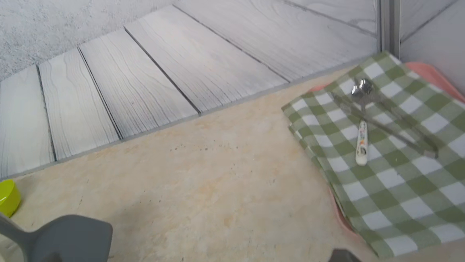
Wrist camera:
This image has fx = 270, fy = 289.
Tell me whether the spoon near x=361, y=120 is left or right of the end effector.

Right.

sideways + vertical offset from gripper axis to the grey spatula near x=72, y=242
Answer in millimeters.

150 mm left, then 190 mm down.

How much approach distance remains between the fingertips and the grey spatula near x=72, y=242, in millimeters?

Roughly 150 mm.

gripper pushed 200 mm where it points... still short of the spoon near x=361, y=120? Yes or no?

Yes.

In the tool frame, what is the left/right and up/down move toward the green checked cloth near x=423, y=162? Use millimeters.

291 mm right, then 136 mm down.

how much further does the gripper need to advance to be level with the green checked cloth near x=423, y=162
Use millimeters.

Roughly 224 mm.

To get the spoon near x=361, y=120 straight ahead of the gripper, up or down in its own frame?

Down.

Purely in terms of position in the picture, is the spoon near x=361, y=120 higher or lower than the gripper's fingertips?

Higher.

